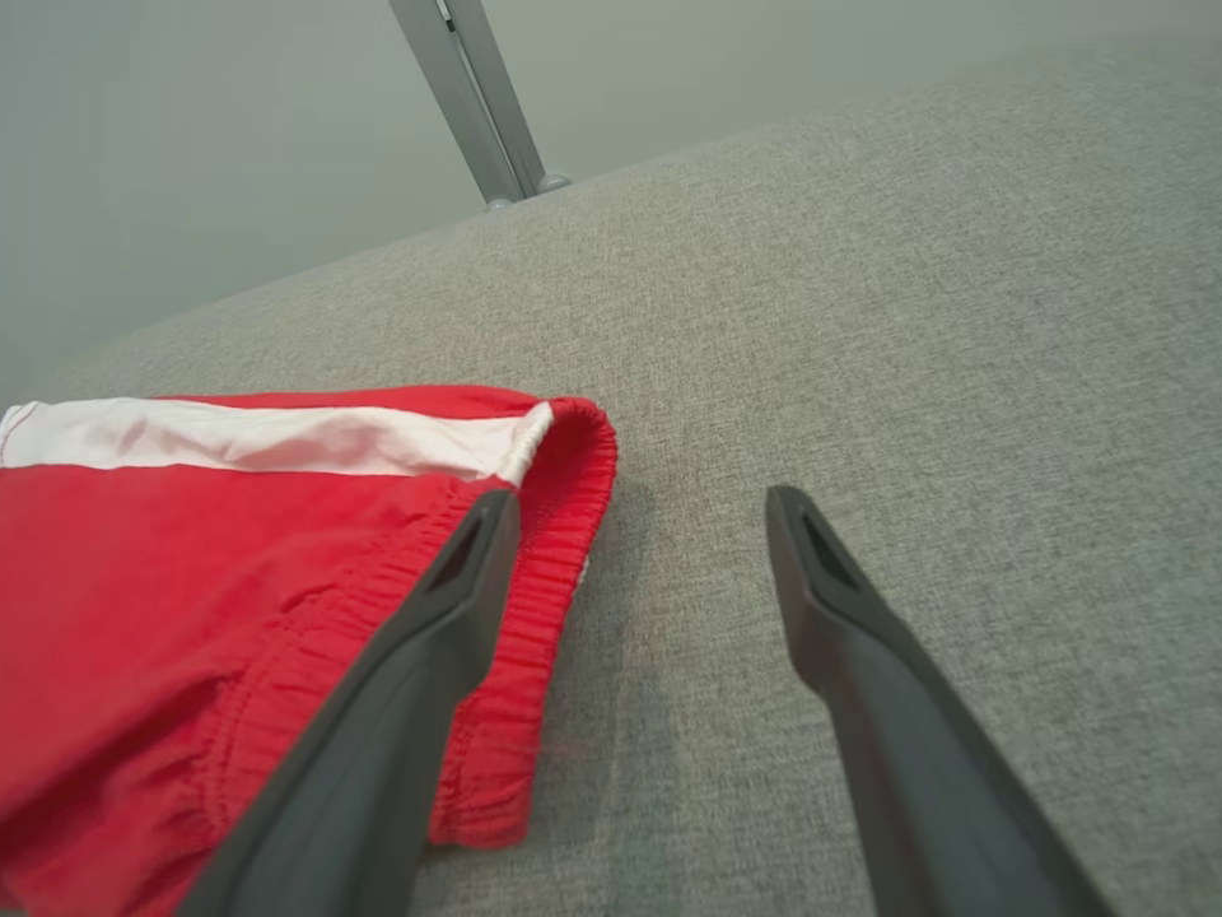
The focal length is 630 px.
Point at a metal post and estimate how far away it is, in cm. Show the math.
Position in the image: (466, 89)
Edges: (440, 109), (508, 77)
Apparent span = √((508 - 440)² + (109 - 77)²) = 75 px
Physical span ≈ 6.7 cm
Depth = focal length · physical span / apparent span = 630 · 6.7 / 75 = 56.3 cm
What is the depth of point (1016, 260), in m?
0.191
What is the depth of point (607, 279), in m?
0.241
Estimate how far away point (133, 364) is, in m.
0.321
